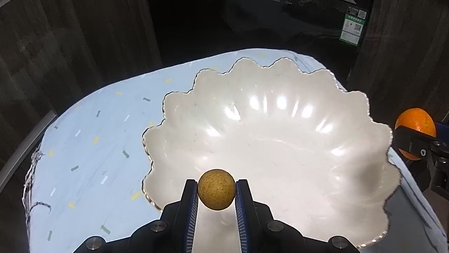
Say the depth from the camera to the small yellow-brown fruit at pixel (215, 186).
The depth is 10.6 centimeters.
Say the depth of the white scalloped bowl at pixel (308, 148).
The depth is 26.0 centimeters.
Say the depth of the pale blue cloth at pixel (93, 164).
The depth is 27.1 centimeters.
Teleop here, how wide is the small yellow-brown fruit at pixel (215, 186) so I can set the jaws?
I'd say 2.0 centimeters.
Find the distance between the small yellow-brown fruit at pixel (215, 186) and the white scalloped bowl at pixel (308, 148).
approx 19.8 centimeters
